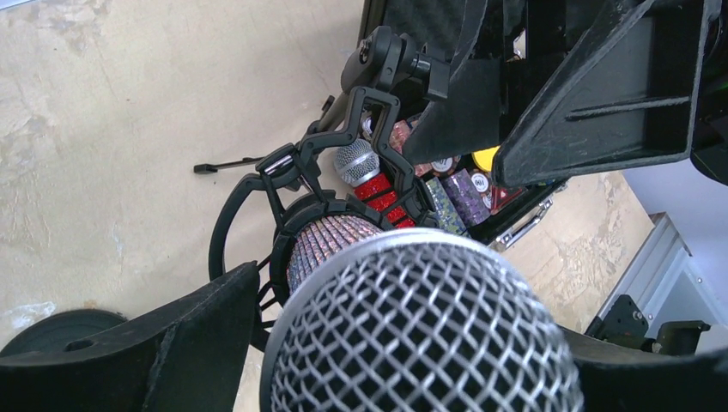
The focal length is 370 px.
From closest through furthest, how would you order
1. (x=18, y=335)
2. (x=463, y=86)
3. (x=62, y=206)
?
(x=463, y=86)
(x=18, y=335)
(x=62, y=206)

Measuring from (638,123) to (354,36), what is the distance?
40.1 centimetres

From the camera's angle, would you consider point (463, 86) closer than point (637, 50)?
No

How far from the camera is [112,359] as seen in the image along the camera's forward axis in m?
0.062

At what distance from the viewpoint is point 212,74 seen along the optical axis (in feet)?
1.309

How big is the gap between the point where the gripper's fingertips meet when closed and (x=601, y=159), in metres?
0.112

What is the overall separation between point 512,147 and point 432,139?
0.073 metres

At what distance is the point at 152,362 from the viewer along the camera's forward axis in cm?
7.4

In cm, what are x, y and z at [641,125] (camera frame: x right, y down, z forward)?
(11.3, -3.5, 15.1)

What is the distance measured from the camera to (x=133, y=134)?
0.359 metres

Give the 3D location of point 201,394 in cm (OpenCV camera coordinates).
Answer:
(-4.4, 4.8, 9.5)

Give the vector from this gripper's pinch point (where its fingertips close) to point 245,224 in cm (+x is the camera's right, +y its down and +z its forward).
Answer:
(-12.1, -0.8, 23.7)

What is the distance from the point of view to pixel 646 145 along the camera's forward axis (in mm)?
153

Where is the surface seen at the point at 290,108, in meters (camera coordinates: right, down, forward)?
(-0.092, -0.117, 0.427)

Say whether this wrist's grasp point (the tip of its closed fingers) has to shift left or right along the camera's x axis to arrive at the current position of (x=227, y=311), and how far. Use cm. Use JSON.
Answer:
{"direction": "left", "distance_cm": 3.6}

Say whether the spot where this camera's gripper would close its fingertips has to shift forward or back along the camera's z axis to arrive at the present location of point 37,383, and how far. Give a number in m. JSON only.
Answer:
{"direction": "back", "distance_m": 0.100}

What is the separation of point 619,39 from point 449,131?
0.295ft

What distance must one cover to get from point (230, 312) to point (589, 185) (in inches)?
25.30

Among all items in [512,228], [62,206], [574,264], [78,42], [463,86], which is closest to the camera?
[463,86]

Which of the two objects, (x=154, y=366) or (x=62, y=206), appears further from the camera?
(x=62, y=206)

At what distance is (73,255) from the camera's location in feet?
1.060

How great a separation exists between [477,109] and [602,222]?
0.515 meters

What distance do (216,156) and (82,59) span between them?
0.496 ft

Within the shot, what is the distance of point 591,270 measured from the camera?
1.885ft

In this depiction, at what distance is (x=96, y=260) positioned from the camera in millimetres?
329

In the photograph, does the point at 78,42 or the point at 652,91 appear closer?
the point at 652,91

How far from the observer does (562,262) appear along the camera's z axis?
553mm
